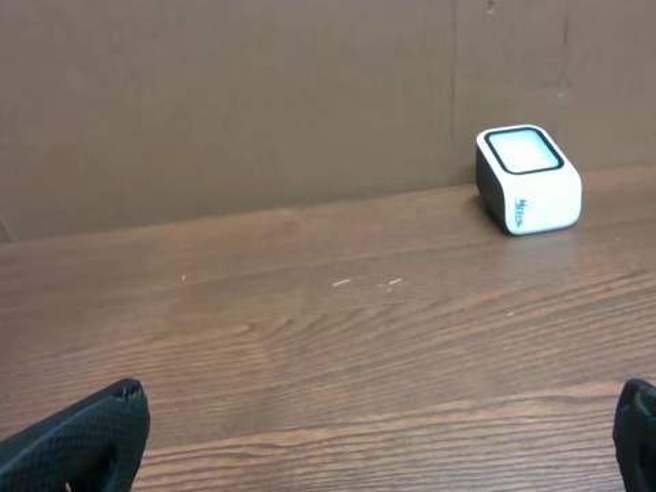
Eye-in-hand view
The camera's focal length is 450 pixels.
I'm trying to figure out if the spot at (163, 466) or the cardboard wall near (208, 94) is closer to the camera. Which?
Going with the spot at (163, 466).
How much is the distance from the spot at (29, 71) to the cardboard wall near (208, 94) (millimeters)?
Looks like 219 millimetres.
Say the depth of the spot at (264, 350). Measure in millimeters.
About 379 millimetres from the camera.
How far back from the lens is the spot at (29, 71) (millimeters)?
The spot at (29, 71) sits about 593 millimetres away.
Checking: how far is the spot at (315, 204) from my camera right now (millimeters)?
The spot at (315, 204) sits about 639 millimetres away.
